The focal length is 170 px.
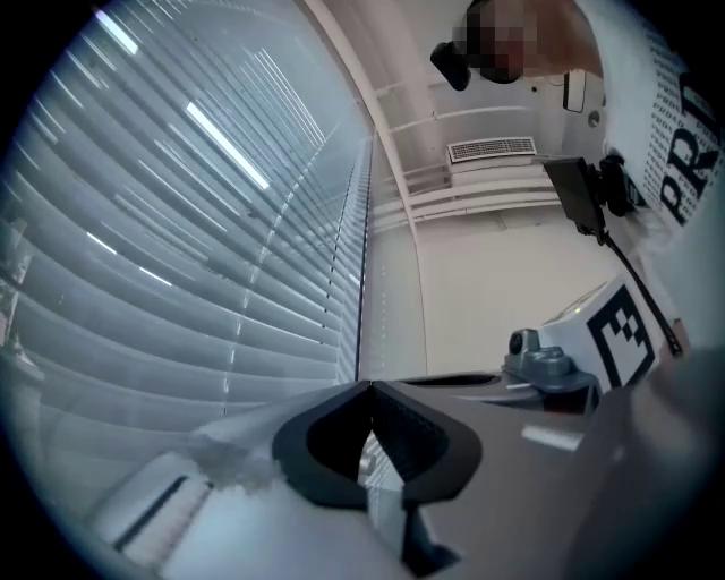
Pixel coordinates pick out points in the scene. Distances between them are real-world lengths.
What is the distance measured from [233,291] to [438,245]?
2165mm

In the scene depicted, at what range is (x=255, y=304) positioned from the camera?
0.136 metres

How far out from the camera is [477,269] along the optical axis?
1.667m

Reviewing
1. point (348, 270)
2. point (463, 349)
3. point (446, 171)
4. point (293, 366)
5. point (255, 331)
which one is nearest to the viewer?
point (255, 331)

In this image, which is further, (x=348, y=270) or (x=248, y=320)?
(x=348, y=270)

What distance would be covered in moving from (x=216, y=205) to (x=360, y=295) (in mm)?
215

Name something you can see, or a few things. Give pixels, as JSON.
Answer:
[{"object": "white shirt", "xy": [680, 159]}]

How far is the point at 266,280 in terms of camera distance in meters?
0.151

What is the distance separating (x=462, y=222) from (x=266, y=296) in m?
2.454

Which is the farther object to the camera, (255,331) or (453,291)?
(453,291)

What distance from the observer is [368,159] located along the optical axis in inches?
19.66

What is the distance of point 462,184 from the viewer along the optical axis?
151.3 centimetres

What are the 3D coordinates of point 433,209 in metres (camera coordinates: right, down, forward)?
(0.724, -0.899, 1.710)

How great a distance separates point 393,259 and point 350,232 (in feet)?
1.244

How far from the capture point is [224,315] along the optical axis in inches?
4.26

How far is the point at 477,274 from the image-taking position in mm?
1643

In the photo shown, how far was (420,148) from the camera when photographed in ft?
5.528

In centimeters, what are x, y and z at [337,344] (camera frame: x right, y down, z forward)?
(-4.4, 8.0, 24.1)
